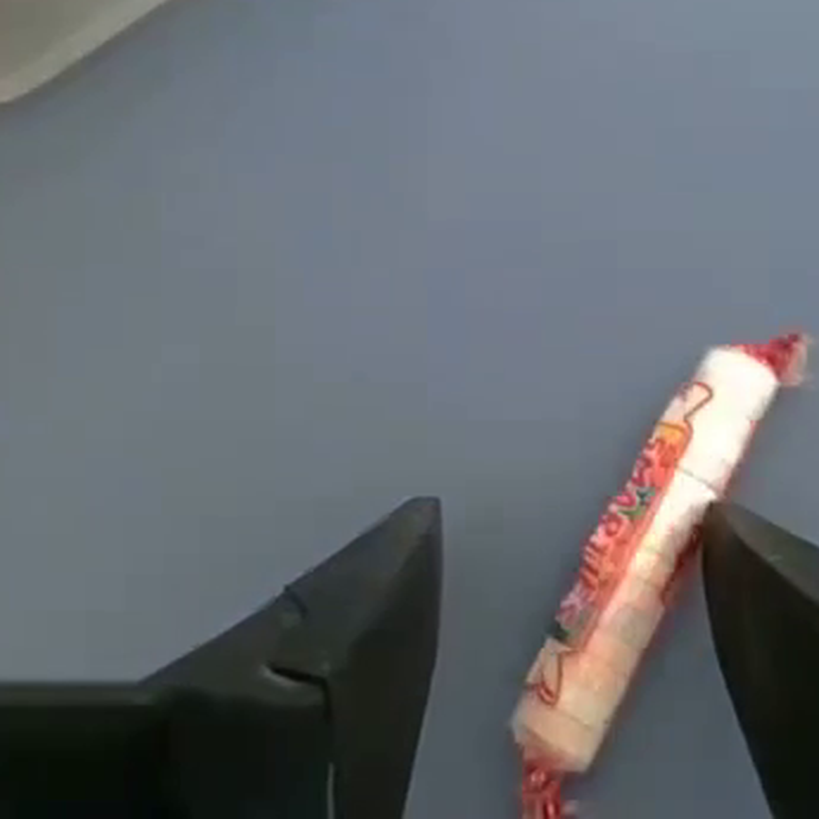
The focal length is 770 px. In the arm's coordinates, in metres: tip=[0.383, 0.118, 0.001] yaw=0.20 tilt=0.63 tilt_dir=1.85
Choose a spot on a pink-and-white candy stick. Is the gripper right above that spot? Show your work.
Pink-and-white candy stick: at (642, 544)
Spot straight below the gripper: (581, 528)
Error right in the image ≈ 0.009 m
Error up in the image ≈ -0.003 m
Image right, in the arm's axes = (cos(yaw), sin(yaw)) = (cos(0.20), sin(0.20)) = (0.980, 0.199)
Image up, in the arm's axes = (-sin(yaw), cos(yaw)) = (-0.199, 0.980)
Move = error right · image right + error up · image up = 0.009 · (0.980, 0.199) + (-0.003) · (-0.199, 0.980) = (0.009, -0.001) m
Goal = tip + move = (0.383, 0.118) + (0.009, -0.001) = (0.392, 0.117) m
Distance to move = √(0.009² + (-0.001)²) = 0.009 m
Lined up (within 0.02 m)? 0.009 < 0.02, so yes
